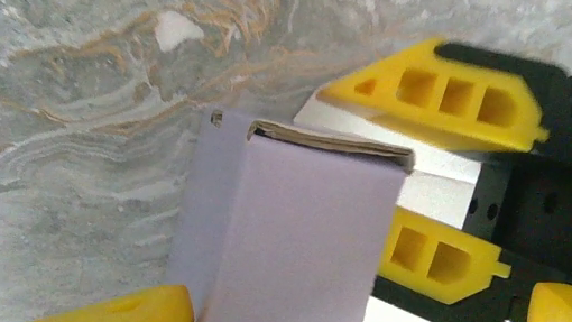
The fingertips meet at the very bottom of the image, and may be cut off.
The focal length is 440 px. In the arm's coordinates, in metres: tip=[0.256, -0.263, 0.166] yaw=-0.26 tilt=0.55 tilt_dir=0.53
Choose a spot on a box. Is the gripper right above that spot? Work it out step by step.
Box: at (286, 211)
Where the gripper would land: (245, 193)
Error right in the image ≈ -0.014 m, after correcting for the viewing angle (in raw pixels, the point is right of the landing spot)
Error up in the image ≈ 0.021 m, after correcting for the viewing angle (in raw pixels, the point is below the landing spot)
Image right, in the arm's axes = (cos(yaw), sin(yaw)) = (cos(-0.26), sin(-0.26)) = (0.966, -0.257)
Image up, in the arm's axes = (-sin(yaw), cos(yaw)) = (0.257, 0.966)
Move = error right × image right + error up × image up = -0.014 × (0.966, -0.257) + 0.021 × (0.257, 0.966) = (-0.008, 0.024) m
Goal = tip + move = (0.256, -0.263) + (-0.008, 0.024) = (0.248, -0.239) m
Distance to move = √((-0.008)² + 0.024²) = 0.025 m
Lined up (within 0.02 m)? 0.025 ≥ 0.02, so no
